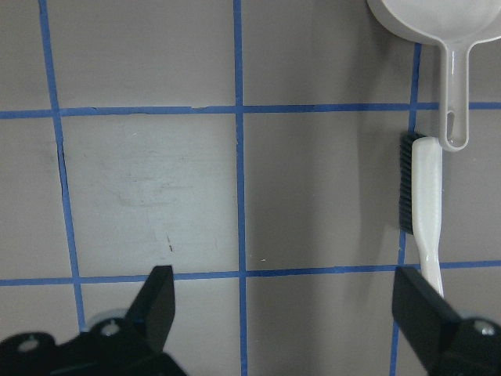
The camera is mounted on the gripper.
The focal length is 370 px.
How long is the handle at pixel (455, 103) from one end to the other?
0.126m end to end.

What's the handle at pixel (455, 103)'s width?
About 0.033m across.

